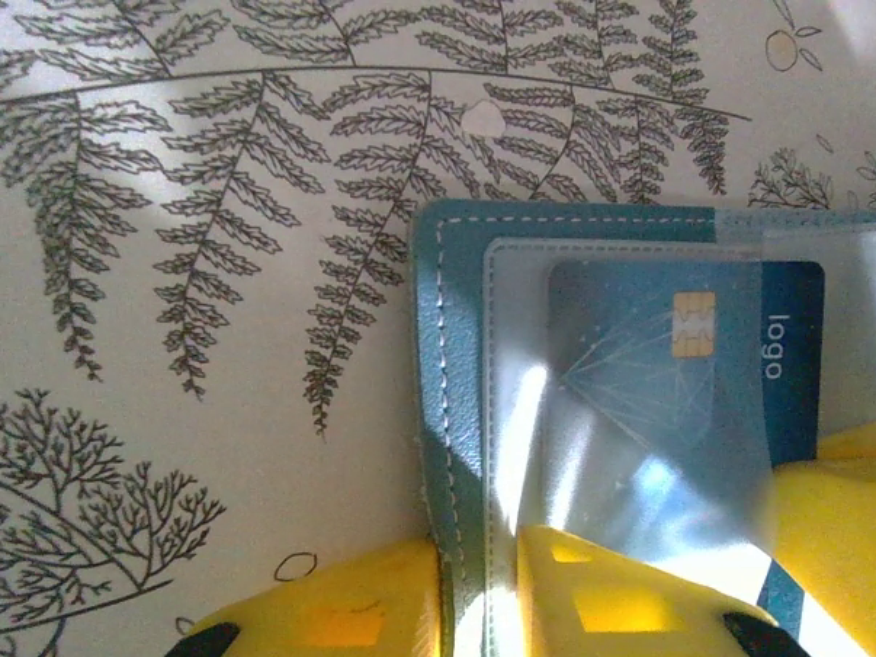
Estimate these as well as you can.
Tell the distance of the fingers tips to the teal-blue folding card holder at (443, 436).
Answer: The fingertips are 0.023 meters from the teal-blue folding card holder at (443, 436).
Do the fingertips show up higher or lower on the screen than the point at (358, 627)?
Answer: In the 2D image, the fingertips appear higher than the point at (358, 627).
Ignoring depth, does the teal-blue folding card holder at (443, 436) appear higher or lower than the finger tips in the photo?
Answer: In the photo, the teal-blue folding card holder at (443, 436) appears higher than the finger tips.
